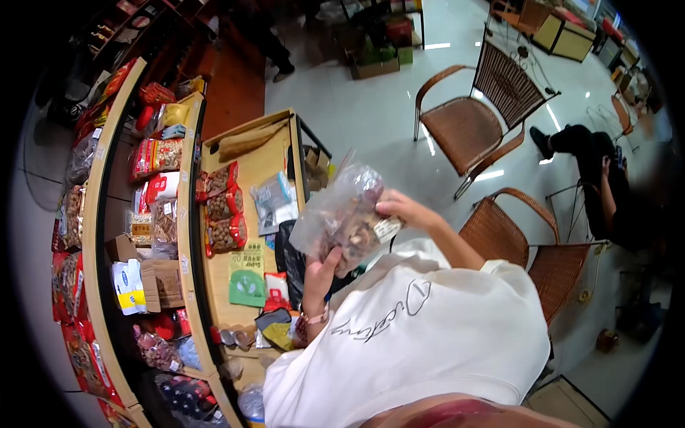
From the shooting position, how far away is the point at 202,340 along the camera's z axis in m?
0.54

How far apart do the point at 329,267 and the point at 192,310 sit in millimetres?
600

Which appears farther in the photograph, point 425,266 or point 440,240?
point 425,266

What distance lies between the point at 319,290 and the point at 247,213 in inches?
32.52

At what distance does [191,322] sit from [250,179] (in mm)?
775

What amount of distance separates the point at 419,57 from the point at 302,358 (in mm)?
2370

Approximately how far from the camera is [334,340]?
0.956 ft

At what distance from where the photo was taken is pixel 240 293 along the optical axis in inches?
37.28

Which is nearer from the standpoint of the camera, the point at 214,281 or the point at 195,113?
the point at 195,113

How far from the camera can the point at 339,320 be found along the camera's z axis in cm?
32.8

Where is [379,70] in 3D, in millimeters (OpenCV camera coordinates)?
(266, -1226, 1553)

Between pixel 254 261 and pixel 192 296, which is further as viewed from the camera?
pixel 254 261

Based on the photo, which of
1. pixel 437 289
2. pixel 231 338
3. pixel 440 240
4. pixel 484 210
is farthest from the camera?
pixel 484 210

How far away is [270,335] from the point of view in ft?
2.59

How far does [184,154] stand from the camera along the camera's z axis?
65.6 cm

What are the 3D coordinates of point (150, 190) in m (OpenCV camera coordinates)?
(-0.766, -0.094, 0.584)

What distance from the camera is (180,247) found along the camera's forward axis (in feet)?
1.90

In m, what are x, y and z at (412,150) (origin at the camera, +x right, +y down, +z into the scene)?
(0.461, -0.464, 1.473)

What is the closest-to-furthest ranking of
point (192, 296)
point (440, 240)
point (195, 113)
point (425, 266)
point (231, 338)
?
1. point (440, 240)
2. point (425, 266)
3. point (192, 296)
4. point (195, 113)
5. point (231, 338)

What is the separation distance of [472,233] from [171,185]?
1.30 m

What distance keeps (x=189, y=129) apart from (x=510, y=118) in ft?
4.88

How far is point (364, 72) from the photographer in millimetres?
1599

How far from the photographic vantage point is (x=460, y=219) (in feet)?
4.33
